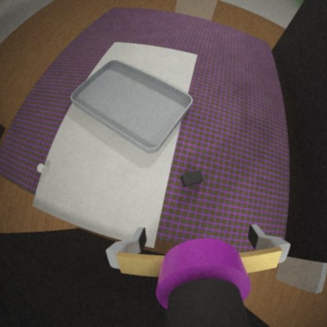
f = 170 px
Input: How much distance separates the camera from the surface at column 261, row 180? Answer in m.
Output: It's roughly 0.366 m from the lens.
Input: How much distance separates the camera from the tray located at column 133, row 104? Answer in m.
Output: It's roughly 0.407 m from the lens.
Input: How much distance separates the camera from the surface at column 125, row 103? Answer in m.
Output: It's roughly 0.406 m from the lens.
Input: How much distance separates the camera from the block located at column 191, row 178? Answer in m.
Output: It's roughly 0.334 m from the lens.
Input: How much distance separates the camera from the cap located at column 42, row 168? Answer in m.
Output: It's roughly 0.328 m from the lens.
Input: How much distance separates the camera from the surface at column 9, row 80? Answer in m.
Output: It's roughly 1.526 m from the lens.
